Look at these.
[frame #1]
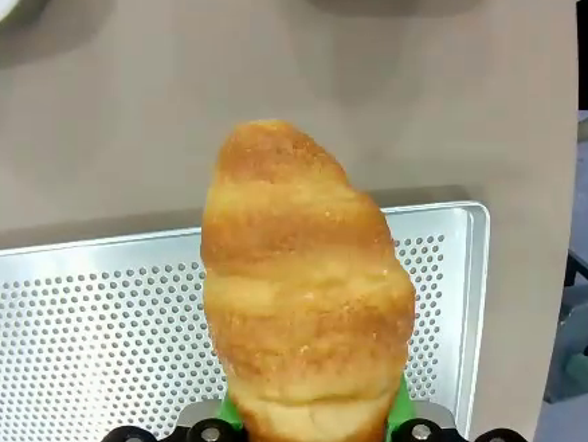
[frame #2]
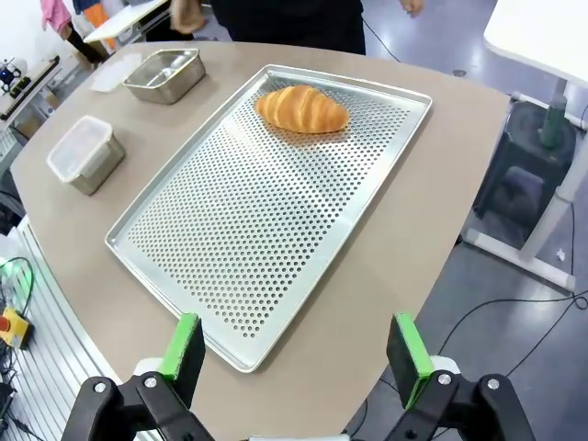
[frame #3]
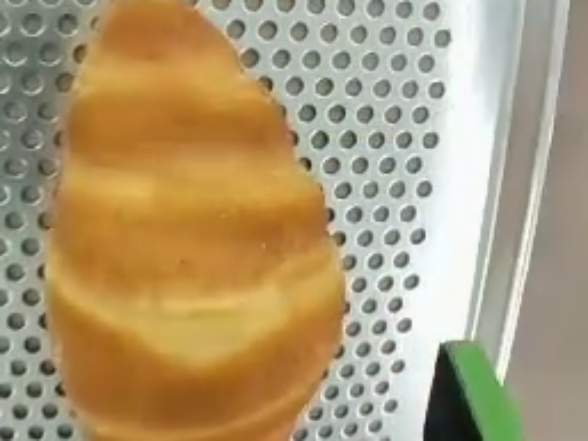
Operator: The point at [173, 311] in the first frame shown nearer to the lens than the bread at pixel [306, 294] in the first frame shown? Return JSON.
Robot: {"estimate": false}
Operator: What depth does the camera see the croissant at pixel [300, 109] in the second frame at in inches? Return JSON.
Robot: {"estimate_in": 16.1}
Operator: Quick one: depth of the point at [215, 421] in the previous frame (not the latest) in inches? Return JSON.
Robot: {"estimate_in": 11.0}
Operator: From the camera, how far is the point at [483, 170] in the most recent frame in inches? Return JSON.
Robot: {"estimate_in": 9.0}
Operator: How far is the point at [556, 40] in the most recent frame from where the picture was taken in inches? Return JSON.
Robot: {"estimate_in": 8.3}
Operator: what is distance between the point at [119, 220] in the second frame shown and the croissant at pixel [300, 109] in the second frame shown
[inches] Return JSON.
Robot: {"estimate_in": 11.9}
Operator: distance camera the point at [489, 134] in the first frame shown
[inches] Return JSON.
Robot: {"estimate_in": 11.9}
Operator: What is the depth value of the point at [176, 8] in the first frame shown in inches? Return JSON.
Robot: {"estimate_in": 10.1}
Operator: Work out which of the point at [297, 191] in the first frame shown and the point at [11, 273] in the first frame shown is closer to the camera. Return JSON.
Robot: {"estimate": "point at [297, 191] in the first frame shown"}
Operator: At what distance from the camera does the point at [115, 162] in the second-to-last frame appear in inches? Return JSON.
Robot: {"estimate_in": 20.9}
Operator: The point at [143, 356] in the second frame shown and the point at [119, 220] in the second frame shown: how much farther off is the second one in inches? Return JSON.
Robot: {"estimate_in": 4.2}
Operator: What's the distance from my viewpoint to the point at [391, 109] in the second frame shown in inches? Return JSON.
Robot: {"estimate_in": 16.6}
